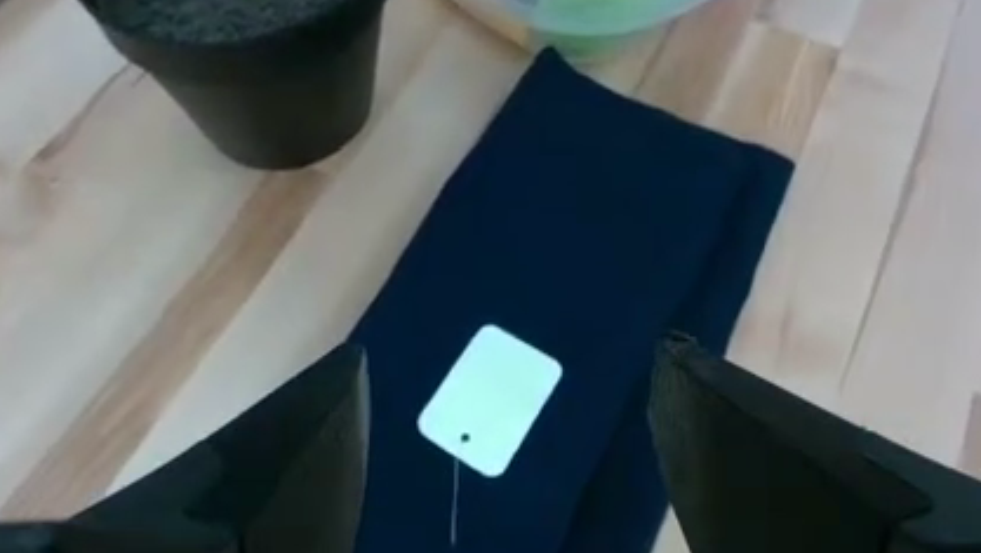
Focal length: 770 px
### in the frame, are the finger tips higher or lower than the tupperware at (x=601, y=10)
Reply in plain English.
In the frame, the finger tips appear lower than the tupperware at (x=601, y=10).

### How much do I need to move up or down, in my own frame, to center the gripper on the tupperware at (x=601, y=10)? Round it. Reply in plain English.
According to the wrist camera, the tupperware at (x=601, y=10) sits relative to the claw's center line at 0.04 metres up.

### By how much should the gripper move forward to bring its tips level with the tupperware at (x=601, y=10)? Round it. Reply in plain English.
Along where the gripper points, the separation between its tips and the tupperware at (x=601, y=10) is 0.25 metres.

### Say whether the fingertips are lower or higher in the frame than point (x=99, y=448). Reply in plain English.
The fingertips are higher in the frame.

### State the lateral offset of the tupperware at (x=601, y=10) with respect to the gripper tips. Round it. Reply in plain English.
The left/right gap between the gripper fingers and the tupperware at (x=601, y=10) measures 0.06 metres right.

